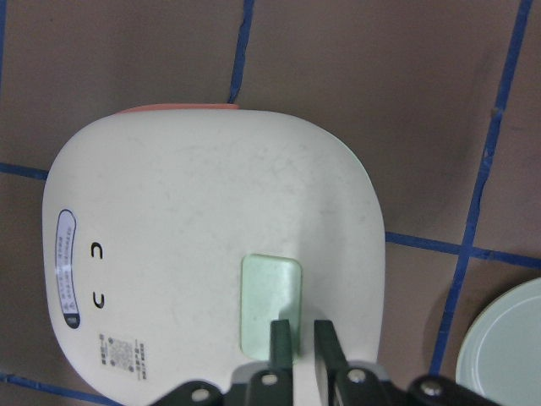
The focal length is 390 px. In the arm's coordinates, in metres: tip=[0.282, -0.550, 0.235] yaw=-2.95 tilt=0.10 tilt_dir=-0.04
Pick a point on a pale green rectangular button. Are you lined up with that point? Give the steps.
Pale green rectangular button: pixel (270, 297)
Where the gripper would land: (303, 314)
Error right in the picture ≈ -0.017 m
Error up in the picture ≈ 0.009 m
Picture right, in the arm's axes = (cos(yaw), sin(yaw)) = (cos(-2.95), sin(-2.95)) = (-0.982, -0.190)
Picture up, in the arm's axes = (-sin(yaw), cos(yaw)) = (0.190, -0.982)
Move = error right * picture right + error up * picture up = -0.017 * (-0.982, -0.190) + 0.009 * (0.190, -0.982) = (0.018, -0.006) m
Goal = tip + move = (0.282, -0.550) + (0.018, -0.006) = (0.300, -0.556) m
Distance to move = sqrt(0.018^2 + (-0.006)^2) = 0.019 m
Lined up (within 0.02 m)? 0.019 < 0.02, so yes
